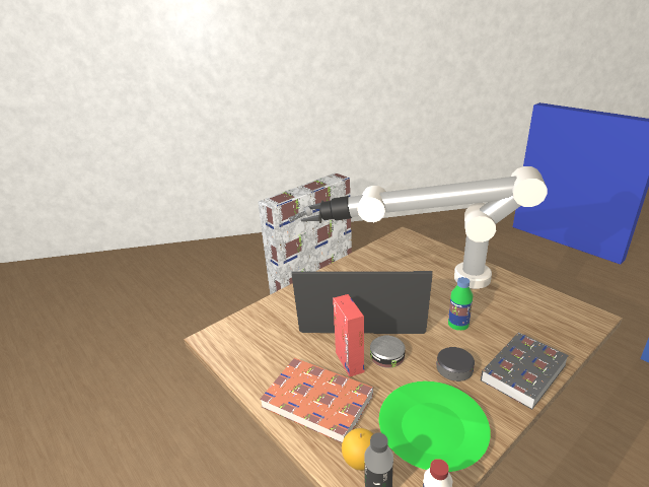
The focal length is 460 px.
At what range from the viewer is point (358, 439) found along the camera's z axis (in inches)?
34.17

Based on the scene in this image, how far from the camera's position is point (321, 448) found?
0.93 m

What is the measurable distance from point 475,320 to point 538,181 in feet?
1.31

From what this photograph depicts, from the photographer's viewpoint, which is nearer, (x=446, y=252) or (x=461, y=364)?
(x=461, y=364)

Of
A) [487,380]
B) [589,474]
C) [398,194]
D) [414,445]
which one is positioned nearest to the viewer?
[414,445]

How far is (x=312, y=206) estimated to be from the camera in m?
1.46

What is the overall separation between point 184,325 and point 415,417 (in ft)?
6.76

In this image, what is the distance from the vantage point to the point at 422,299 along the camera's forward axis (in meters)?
1.14

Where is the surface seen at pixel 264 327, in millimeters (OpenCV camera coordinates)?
(-166, 231, 1272)

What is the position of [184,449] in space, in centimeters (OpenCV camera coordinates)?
(-61.3, 90.1, 201.6)

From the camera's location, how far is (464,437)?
93.4 cm

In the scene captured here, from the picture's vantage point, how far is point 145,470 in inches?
76.38

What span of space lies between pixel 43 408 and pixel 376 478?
6.912 feet

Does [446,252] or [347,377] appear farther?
[446,252]

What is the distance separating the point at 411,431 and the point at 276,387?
0.31 meters

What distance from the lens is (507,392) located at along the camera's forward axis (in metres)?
1.02

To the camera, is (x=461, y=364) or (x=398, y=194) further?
(x=398, y=194)

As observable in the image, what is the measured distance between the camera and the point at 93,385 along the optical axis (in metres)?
2.38

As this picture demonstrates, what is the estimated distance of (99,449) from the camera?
2037 mm

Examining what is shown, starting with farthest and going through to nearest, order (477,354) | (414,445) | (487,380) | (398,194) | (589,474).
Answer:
(589,474), (398,194), (477,354), (487,380), (414,445)

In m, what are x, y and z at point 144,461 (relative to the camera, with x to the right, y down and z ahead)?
(-0.771, 0.932, 1.978)

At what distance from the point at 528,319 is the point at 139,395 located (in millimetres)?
1895

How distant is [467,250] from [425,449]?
626mm
